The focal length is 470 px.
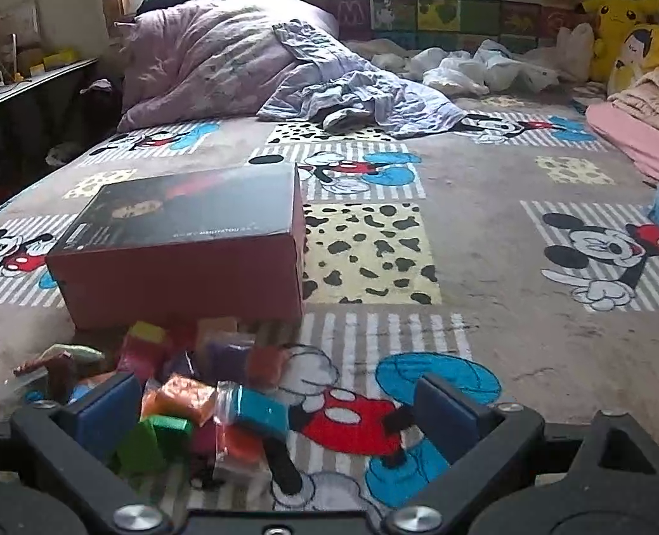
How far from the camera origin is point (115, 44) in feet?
5.65

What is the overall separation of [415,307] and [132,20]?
1.51 meters

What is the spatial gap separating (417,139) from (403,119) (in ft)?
0.41

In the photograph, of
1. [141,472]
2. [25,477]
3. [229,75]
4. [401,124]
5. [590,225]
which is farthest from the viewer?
[229,75]

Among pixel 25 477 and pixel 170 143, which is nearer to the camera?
pixel 25 477

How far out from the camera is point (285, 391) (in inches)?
16.74

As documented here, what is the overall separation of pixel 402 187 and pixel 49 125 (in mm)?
1879

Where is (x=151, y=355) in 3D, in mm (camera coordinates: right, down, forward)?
(-172, 86, 431)

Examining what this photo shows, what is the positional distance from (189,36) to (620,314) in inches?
53.45

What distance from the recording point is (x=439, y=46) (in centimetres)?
169.2

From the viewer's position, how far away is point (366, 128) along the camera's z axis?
1089 mm

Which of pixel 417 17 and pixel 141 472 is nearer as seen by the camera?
pixel 141 472

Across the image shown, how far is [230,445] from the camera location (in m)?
0.35

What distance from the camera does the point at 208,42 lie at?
1.28 metres

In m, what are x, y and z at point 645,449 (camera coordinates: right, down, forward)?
(0.061, 0.034, 0.070)

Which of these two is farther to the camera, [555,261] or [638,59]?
[638,59]

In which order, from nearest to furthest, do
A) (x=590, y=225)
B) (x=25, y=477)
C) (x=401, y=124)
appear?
(x=25, y=477) < (x=590, y=225) < (x=401, y=124)

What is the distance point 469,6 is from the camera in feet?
5.15

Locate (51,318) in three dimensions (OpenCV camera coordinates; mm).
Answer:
(-354, 66, 528)

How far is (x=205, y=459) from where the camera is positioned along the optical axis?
36.4 centimetres

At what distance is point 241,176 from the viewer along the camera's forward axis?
1.917ft

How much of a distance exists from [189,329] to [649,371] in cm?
49.3

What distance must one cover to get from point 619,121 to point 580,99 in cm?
42.1
